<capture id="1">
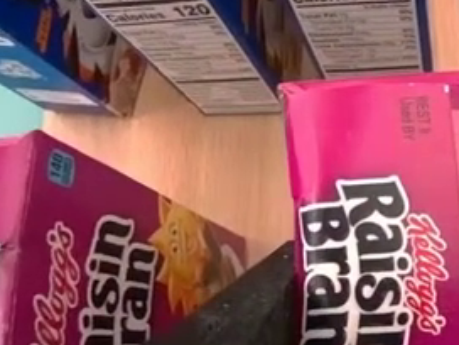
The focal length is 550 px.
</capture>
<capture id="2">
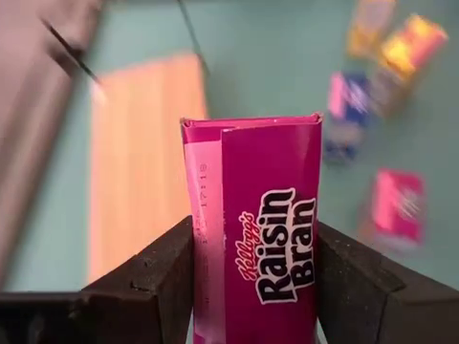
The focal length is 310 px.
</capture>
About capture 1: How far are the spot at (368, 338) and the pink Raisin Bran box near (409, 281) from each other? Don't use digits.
one centimetre

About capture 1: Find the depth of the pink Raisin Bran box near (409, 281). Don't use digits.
eight centimetres

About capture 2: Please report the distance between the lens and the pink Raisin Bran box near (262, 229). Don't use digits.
eight centimetres

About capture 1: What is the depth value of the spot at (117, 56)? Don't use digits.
twenty-five centimetres

